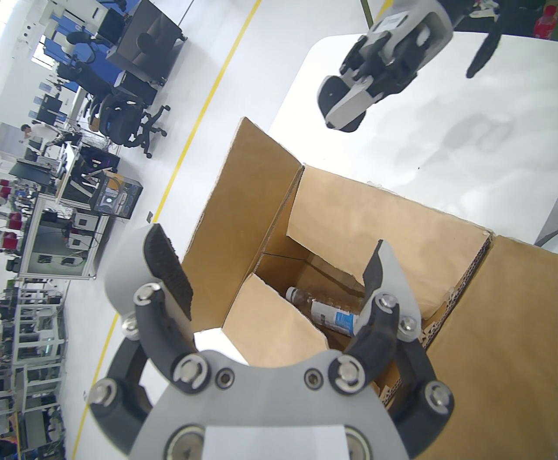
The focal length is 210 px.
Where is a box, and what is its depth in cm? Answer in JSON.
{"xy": [117, 194], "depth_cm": 245.3}
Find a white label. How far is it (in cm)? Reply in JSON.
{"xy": [392, 21], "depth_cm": 16.6}
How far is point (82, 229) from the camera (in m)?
2.702
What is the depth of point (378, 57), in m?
0.169
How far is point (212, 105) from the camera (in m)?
1.986
